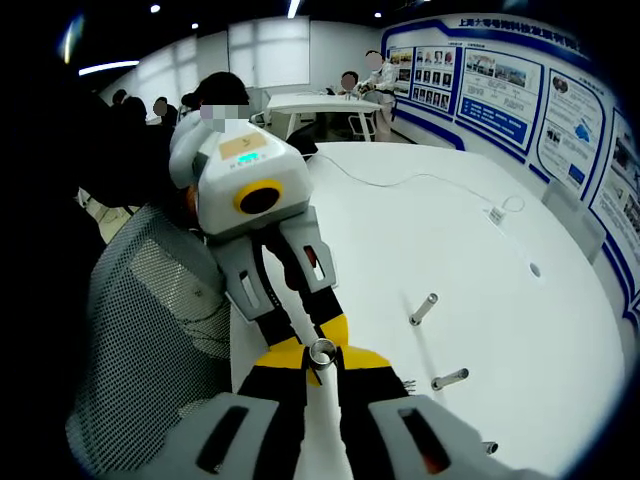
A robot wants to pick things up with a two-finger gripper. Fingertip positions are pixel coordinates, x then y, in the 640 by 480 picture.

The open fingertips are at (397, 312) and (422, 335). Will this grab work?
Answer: No

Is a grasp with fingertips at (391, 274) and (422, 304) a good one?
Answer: No

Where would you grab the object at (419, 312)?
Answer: [[412, 300], [434, 322]]

